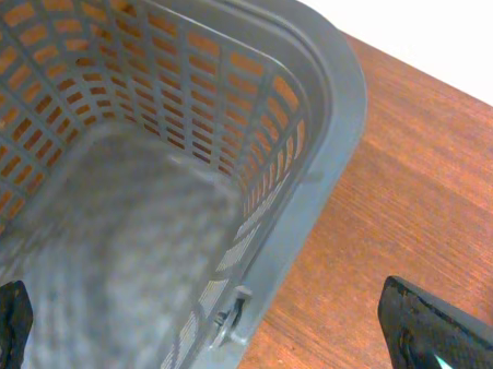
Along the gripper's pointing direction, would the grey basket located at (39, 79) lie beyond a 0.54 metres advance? no
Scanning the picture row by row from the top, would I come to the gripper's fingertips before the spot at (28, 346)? Yes.
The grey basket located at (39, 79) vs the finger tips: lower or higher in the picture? In the picture, the grey basket located at (39, 79) appears higher than the finger tips.
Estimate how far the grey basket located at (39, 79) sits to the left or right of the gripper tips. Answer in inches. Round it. Taken left-right from the claw, the grey basket located at (39, 79) is located 6 inches left.
